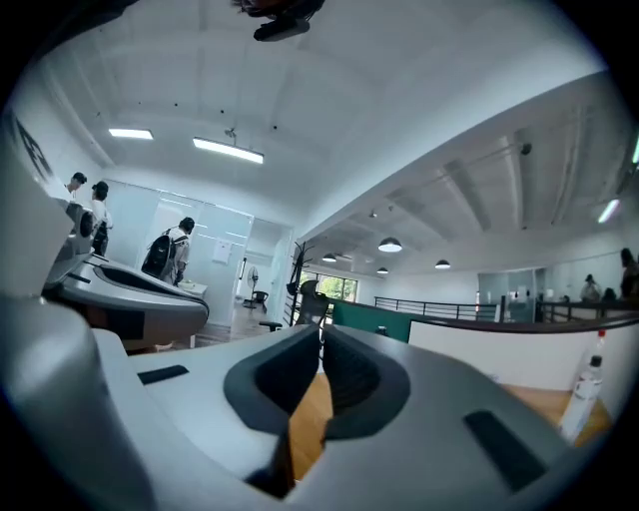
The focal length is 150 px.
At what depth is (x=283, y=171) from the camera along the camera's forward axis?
326.7cm

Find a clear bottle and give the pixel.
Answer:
(584,399)

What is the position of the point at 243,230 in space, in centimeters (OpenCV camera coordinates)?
(-160.4, -45.5, 287.2)

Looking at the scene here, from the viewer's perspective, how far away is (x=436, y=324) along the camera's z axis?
59.7 centimetres

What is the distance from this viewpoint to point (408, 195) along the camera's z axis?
3.098 metres

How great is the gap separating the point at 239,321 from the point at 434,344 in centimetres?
356.4

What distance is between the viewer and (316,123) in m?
2.095

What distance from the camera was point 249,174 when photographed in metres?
3.032

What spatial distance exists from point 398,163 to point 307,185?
287.1 centimetres

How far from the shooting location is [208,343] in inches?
65.34

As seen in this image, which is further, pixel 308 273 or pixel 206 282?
pixel 308 273

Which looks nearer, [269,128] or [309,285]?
[309,285]

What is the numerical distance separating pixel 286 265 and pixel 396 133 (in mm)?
2909

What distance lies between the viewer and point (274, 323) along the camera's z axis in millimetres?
1449

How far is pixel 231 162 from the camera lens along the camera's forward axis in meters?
2.675

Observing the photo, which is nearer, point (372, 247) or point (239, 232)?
point (239, 232)

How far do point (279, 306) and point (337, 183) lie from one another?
103.48 inches

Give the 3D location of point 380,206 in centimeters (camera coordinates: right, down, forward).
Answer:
(158.4, -122.3, 374.0)
